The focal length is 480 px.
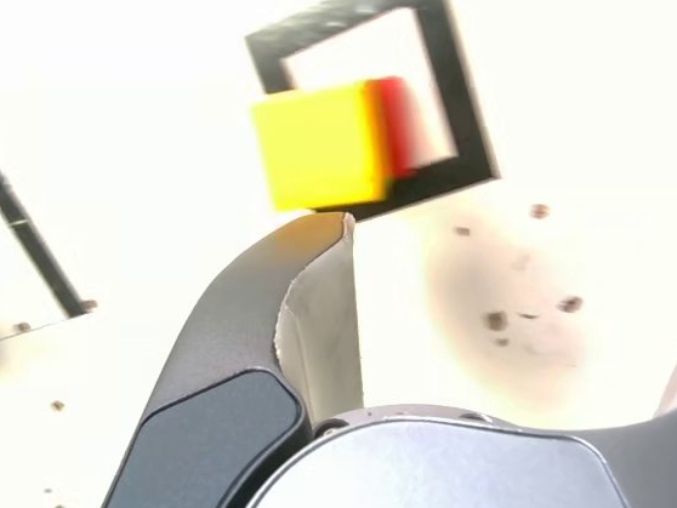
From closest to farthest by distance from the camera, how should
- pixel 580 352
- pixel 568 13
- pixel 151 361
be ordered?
1. pixel 568 13
2. pixel 580 352
3. pixel 151 361

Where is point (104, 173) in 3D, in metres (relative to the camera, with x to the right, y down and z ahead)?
(-0.133, -0.046, 0.273)

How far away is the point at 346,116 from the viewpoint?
15.9 centimetres

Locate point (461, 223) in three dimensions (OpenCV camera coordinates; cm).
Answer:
(6.4, -1.6, 24.5)

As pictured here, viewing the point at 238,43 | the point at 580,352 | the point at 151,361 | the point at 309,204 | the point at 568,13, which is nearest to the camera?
the point at 309,204

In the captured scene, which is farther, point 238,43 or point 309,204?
point 238,43

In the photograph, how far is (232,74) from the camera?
239 mm

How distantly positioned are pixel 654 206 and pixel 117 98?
10.98 inches

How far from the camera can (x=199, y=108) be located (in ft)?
0.816

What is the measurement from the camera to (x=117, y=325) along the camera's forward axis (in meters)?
0.313

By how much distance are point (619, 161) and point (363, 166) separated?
0.449ft

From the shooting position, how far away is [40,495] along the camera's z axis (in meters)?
0.400

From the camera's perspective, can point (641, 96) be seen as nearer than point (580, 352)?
Yes

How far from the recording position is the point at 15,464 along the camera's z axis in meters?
0.391

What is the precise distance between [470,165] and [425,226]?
3.8 centimetres

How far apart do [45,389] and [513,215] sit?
34.6 cm

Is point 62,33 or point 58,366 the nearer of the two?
point 62,33

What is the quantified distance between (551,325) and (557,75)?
0.423ft

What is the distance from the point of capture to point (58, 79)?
258 millimetres

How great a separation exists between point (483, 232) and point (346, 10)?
126 mm

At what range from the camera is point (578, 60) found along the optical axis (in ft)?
0.681

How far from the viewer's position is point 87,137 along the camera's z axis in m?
0.267

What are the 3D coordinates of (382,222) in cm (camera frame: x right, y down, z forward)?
(2.4, -1.7, 25.3)
